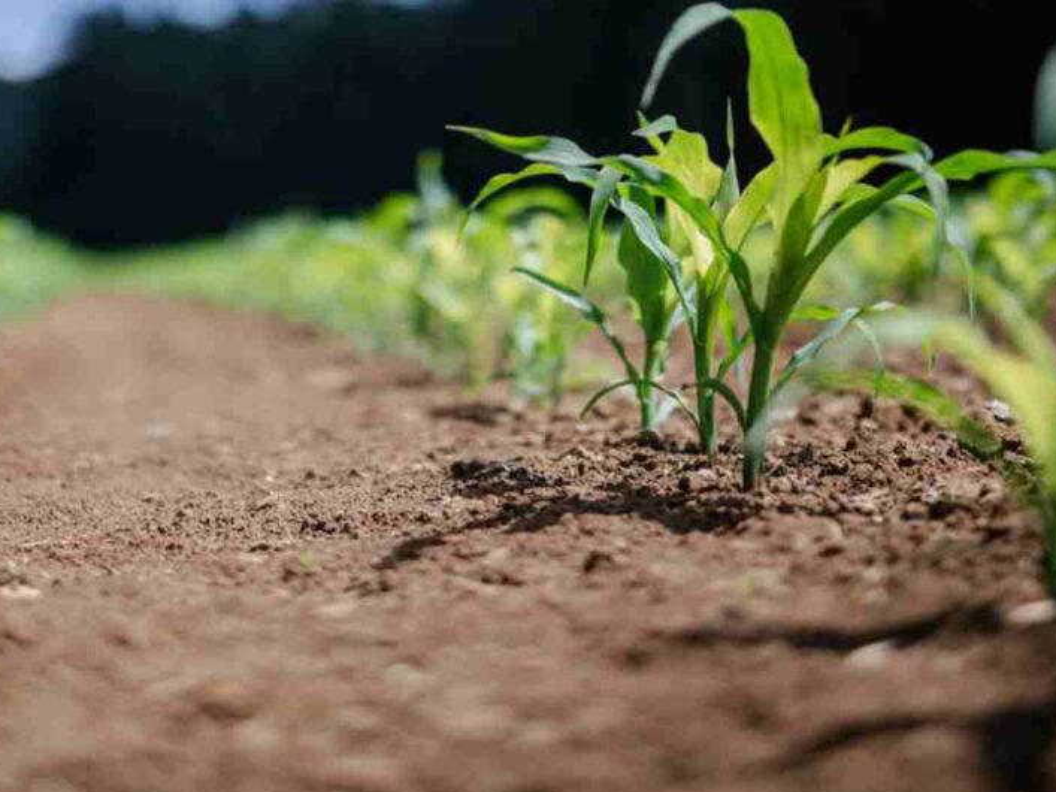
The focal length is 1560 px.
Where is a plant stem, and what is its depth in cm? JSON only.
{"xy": [758, 414], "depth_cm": 79.1}
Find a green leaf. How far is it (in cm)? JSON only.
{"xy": [532, 147], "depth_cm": 73.9}
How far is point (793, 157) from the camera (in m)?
0.751
